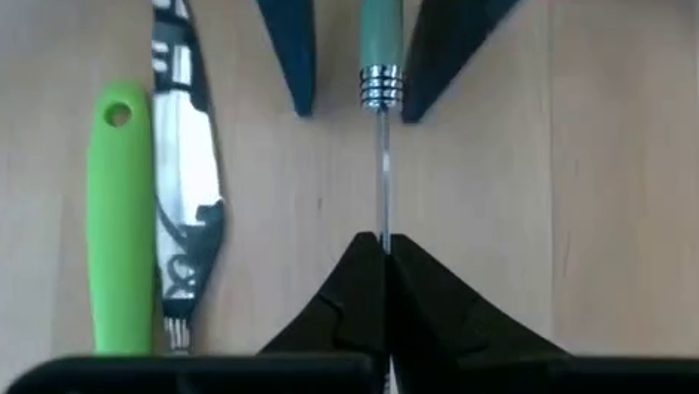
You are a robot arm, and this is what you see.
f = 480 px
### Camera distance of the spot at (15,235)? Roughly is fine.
Roughly 0.13 meters

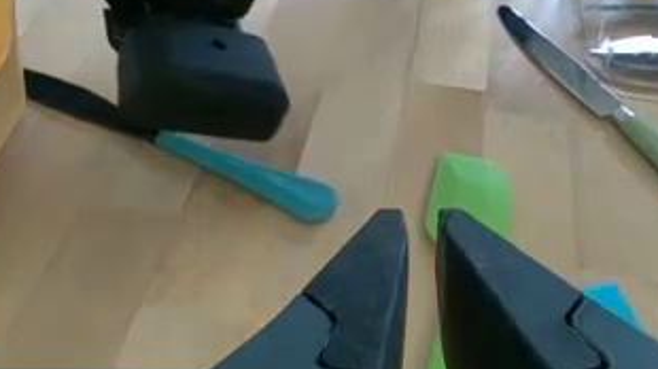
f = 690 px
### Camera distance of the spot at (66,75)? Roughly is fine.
Roughly 0.39 meters

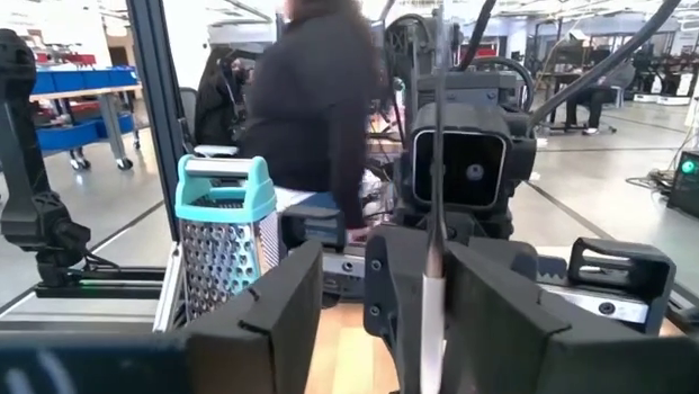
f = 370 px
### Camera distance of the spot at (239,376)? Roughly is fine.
Roughly 0.05 meters

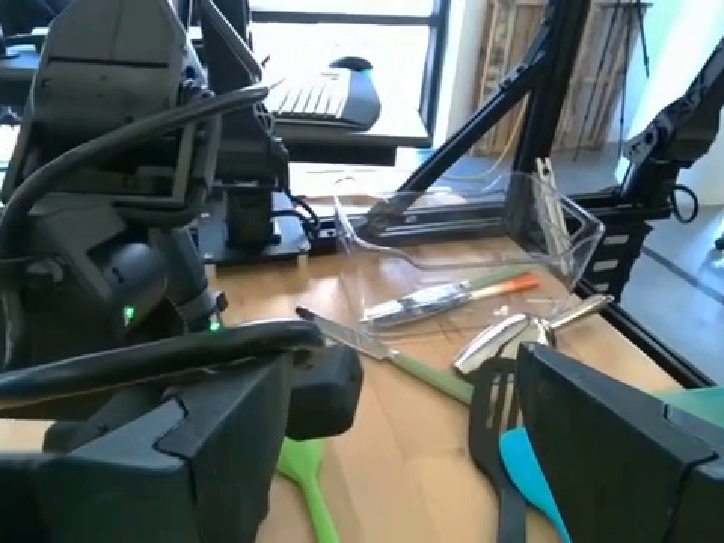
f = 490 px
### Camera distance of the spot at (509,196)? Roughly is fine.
Roughly 0.67 meters

